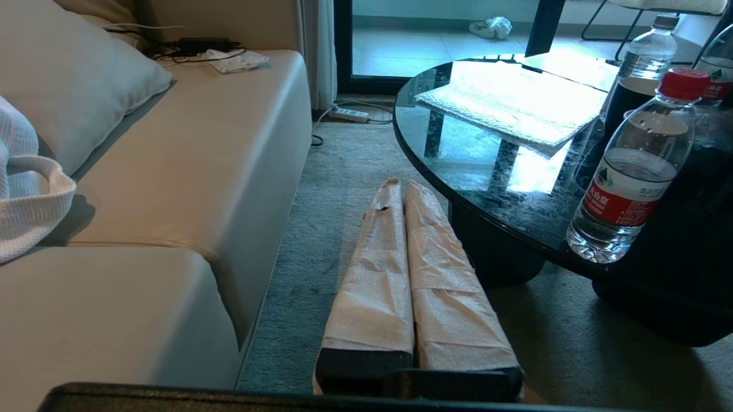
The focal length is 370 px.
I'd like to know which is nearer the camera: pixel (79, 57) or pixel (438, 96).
pixel (79, 57)
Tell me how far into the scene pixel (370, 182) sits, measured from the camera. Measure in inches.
51.6 inches
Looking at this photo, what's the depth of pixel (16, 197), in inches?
17.5 inches
